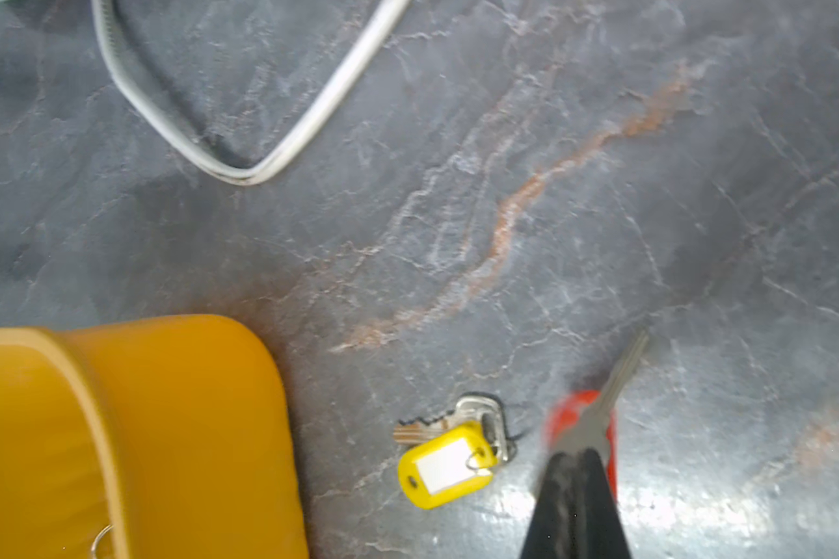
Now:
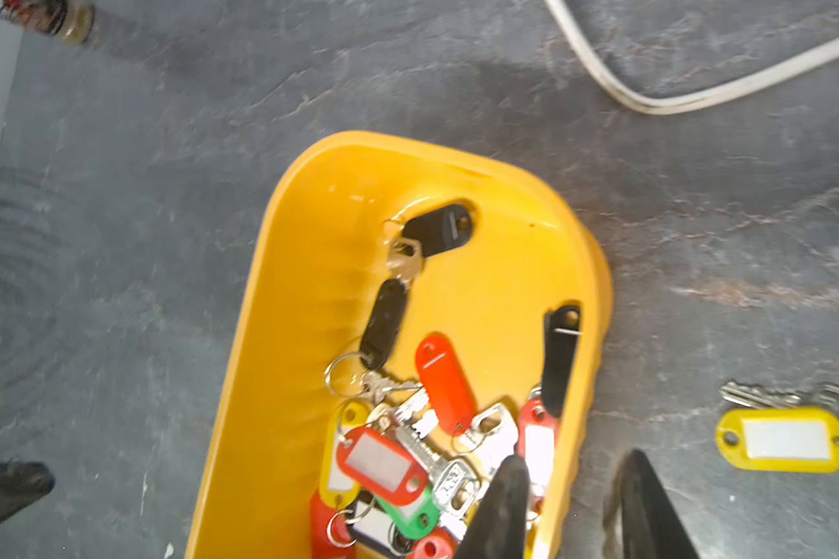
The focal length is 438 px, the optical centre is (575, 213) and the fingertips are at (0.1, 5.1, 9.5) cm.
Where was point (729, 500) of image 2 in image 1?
[434, 542]
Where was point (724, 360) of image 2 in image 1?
[388, 404]
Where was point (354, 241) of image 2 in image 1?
[62, 418]
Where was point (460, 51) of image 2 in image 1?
[117, 183]
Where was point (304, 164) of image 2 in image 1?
out of view
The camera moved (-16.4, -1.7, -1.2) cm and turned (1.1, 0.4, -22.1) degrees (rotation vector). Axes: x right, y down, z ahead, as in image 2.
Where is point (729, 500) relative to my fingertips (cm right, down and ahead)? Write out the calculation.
Match in image 1: (434, 542)
Lens distortion: small
Without the rotation = (434, 542) rotated by (-1.1, -0.4, 22.1) degrees = (312, 477)
Shift in x = 312 − 729 = -417 px
Pixels from centre = 312 − 575 = -263 px
Depth = (focal length × move right − pixels from centre × move ahead) / shift = (438 × (-16.4) − (-263) × (-1.2)) / (-417) = (-7183.2 − 315.6) / (-417) = -7498.8 / (-417) = 18.0 cm
Right of the camera ≈ 6.4 cm
Down from the camera ≈ 11.1 cm
From the fingertips = (right, down, depth) − fingertips = (6.4, 11.1, 18.0) − (0.1, 5.1, 9.5) = (6.3, 6.0, 8.5) cm
Between the fingers? no
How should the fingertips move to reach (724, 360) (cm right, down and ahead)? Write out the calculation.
Match in image 1: (388, 404)
Lens distortion: small
Without the rotation = (388, 404) rotated by (-1.1, -0.4, 22.1) degrees = (323, 328)
Shift in x = 323 − 724 = -401 px
Pixels from centre = 323 − 575 = -252 px
Depth = (focal length × move right − pixels from centre × move ahead) / shift = (438 × (-16.4) − (-252) × (-1.2)) / (-401) = (-7183.2 − 302.4) / (-401) = -7485.6 / (-401) = 18.7 cm
Right of the camera ≈ 6.4 cm
Down from the camera ≈ 5.9 cm
From the fingertips = (right, down, depth) − fingertips = (6.4, 5.9, 18.7) − (0.1, 5.1, 9.5) = (6.3, 0.8, 9.2) cm
Between the fingers? no
